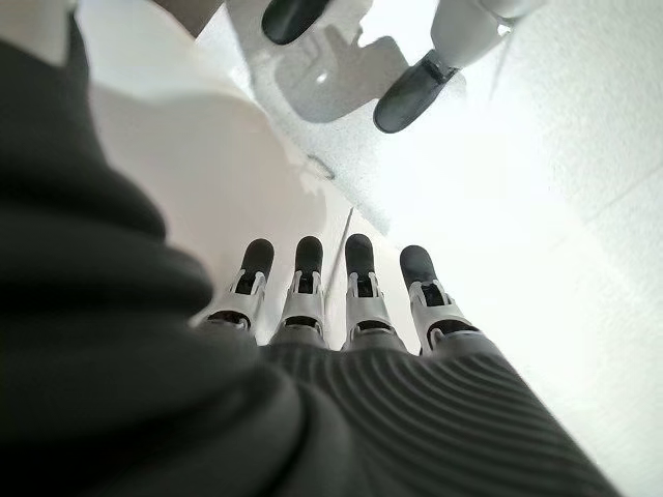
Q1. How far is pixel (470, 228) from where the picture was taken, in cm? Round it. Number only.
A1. 58

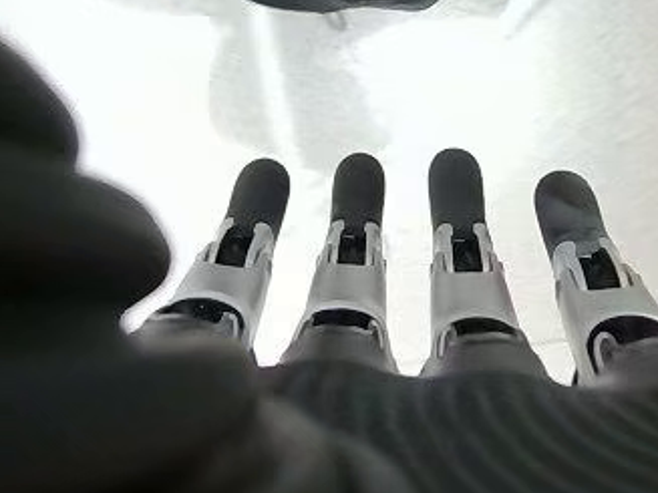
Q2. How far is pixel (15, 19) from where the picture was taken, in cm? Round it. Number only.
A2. 54

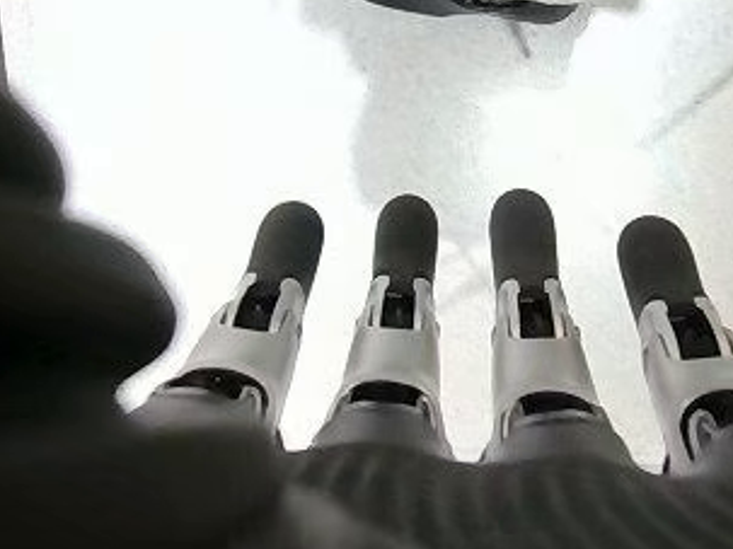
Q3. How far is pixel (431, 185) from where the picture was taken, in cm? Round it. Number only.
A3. 58

